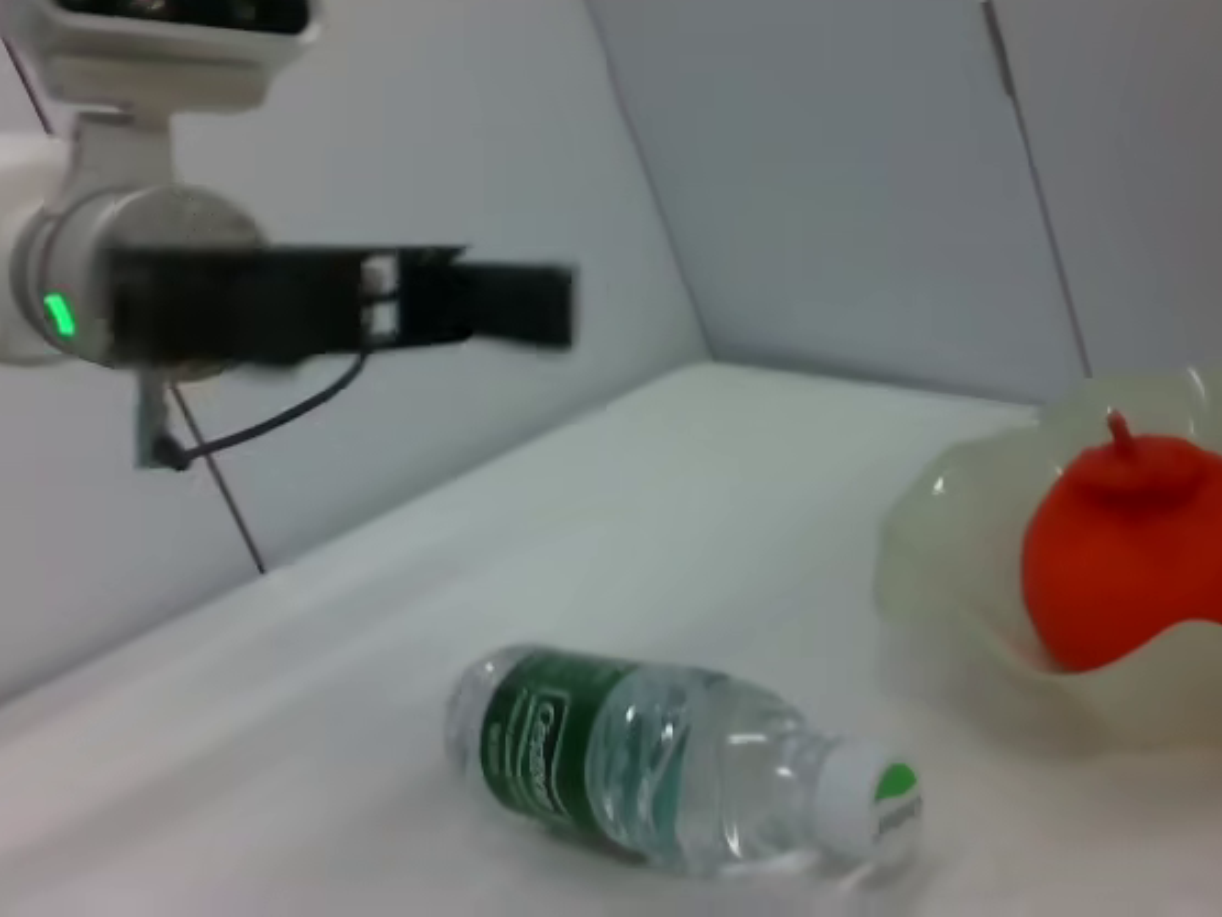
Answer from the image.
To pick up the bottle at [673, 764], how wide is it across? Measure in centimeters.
Around 6.2 centimeters, I'd say.
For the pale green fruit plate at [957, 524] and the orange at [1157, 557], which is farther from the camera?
Looks like the pale green fruit plate.
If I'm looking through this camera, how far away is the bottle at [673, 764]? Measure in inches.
Its depth is about 15.9 inches.
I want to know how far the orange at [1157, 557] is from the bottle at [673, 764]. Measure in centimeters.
approx 16.6 centimeters
